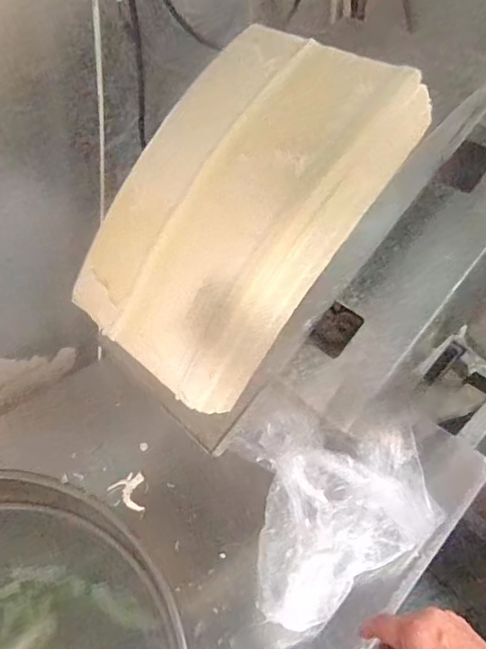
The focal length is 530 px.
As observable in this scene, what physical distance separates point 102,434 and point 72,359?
0.507ft

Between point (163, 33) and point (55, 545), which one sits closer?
point (163, 33)

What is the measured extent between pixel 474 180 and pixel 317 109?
0.631ft

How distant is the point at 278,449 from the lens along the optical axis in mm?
544

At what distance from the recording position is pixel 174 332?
0.43m

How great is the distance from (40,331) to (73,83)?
0.34 m

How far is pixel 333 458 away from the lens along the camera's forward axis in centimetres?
51.3

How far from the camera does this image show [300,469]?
1.786ft

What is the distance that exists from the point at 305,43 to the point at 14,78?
1.035 feet

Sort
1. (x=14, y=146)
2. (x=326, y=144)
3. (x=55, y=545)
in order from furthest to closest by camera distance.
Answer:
1. (x=55, y=545)
2. (x=14, y=146)
3. (x=326, y=144)

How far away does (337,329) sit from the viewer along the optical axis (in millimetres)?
572

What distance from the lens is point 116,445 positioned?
0.67 meters

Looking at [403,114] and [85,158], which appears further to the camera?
[85,158]

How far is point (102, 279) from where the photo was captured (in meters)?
0.49

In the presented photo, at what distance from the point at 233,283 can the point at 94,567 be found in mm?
596

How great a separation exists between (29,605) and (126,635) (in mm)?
154

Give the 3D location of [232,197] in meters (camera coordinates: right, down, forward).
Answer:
(-0.009, -0.103, 0.429)

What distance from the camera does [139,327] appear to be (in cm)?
45.5

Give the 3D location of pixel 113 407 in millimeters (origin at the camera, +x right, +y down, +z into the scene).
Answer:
(-182, 117, 736)

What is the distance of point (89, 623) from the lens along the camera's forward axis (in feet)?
2.48

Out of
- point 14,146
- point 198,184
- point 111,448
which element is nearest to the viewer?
point 198,184

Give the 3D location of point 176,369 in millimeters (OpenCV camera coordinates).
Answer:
(-54, 37, 430)

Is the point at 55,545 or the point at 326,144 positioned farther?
the point at 55,545
